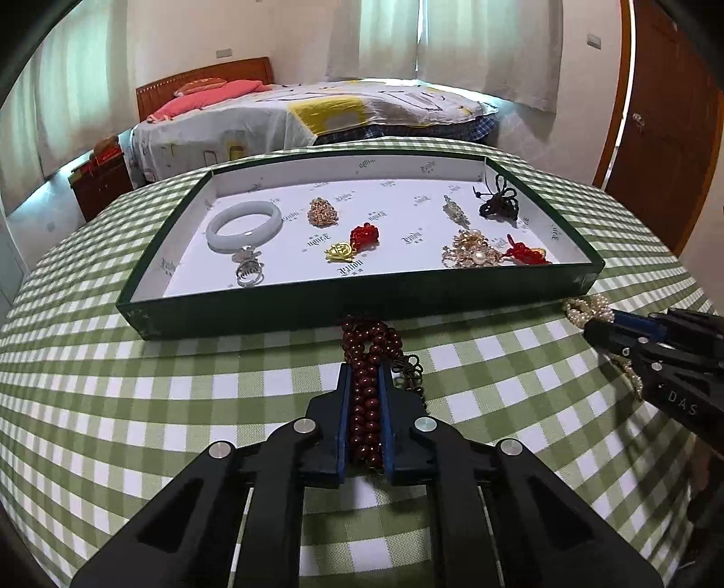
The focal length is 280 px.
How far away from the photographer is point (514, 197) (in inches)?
9.01

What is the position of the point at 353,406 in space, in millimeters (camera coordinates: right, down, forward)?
(-5, 40, 102)

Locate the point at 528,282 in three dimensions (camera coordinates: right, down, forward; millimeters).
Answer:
(98, -12, 147)

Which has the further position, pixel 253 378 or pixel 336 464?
pixel 253 378

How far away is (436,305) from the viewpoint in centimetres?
15.0

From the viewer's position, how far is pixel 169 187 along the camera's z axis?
0.316m

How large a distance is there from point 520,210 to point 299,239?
0.218 m

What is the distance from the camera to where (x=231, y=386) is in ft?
0.406

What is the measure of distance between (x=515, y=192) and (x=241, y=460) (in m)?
0.290

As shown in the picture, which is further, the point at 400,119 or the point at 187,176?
the point at 400,119

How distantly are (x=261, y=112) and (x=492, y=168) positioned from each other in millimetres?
500

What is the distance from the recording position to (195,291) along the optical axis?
0.547 feet

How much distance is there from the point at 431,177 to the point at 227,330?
0.895 ft

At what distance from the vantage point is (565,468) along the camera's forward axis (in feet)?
0.297

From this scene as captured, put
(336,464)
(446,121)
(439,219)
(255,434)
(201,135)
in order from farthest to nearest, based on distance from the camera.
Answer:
(446,121) > (201,135) > (439,219) > (255,434) > (336,464)

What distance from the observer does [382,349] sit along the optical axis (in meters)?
0.125

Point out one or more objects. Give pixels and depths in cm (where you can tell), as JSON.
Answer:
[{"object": "wooden door", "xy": [660, 136]}, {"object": "silver ring", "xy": [249, 272]}, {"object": "white jade bangle", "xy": [244, 225]}, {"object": "dark red bead string", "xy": [368, 398]}, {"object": "dark cord knot", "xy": [499, 201]}, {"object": "red knot charm", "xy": [524, 253], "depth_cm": 18.3}]

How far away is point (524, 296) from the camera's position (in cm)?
15.8
